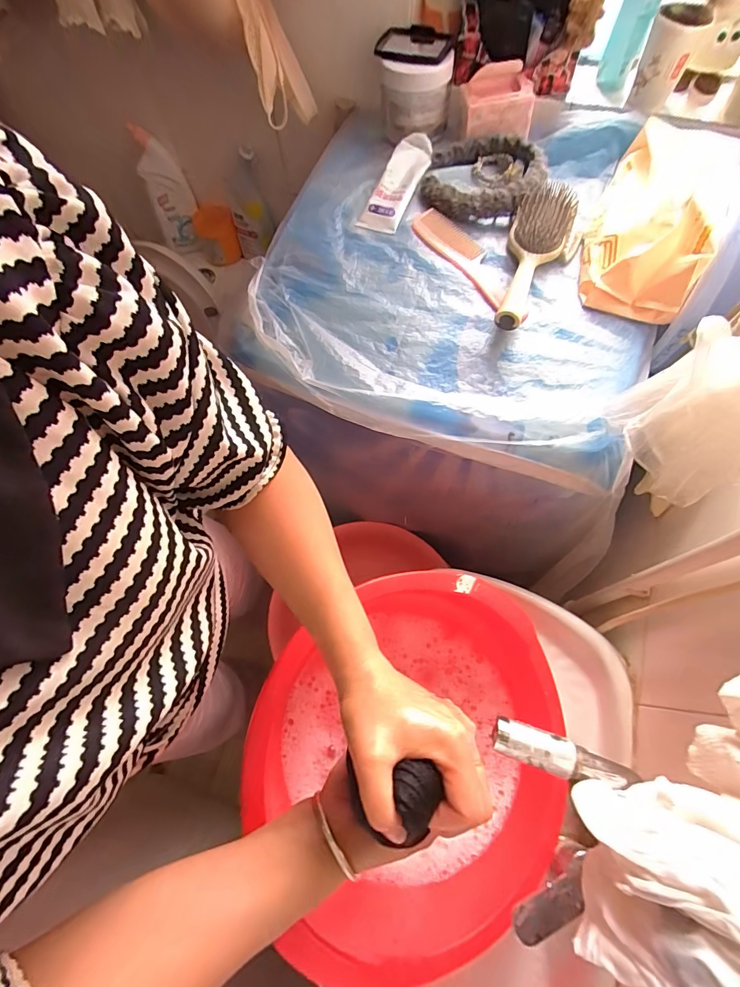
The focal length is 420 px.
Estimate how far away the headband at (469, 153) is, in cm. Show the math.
Edges: (419, 185), (548, 172)
Actual span across the view ≈ 17.7 cm
Apparent span = √((548 - 419)² + (185 - 172)²) = 130 px
Distance from the camera = focal length · actual span / apparent span = 420 · 17.7 / 130 = 57.2 cm
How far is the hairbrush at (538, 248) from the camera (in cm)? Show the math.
Edges: (557, 182), (507, 330)
Actual span across the view ≈ 19.4 cm
Apparent span = √((557 - 507)² + (330 - 182)²) = 156 px
Distance from the camera = focal length · actual span / apparent span = 420 · 19.4 / 156 = 52.2 cm
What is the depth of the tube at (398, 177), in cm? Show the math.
Edges: (423, 133), (372, 231)
Actual span across the view ≈ 15.4 cm
Apparent span = √((423 - 372)² + (231 - 133)²) = 110 px
Distance from the camera = focal length · actual span / apparent span = 420 · 15.4 / 110 = 58.8 cm
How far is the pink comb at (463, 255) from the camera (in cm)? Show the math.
Edges: (417, 214), (503, 297)
Actual span across the view ≈ 15.6 cm
Apparent span = √((503 - 417)² + (297 - 214)²) = 120 px
Distance from the camera = focal length · actual span / apparent span = 420 · 15.6 / 120 = 54.6 cm
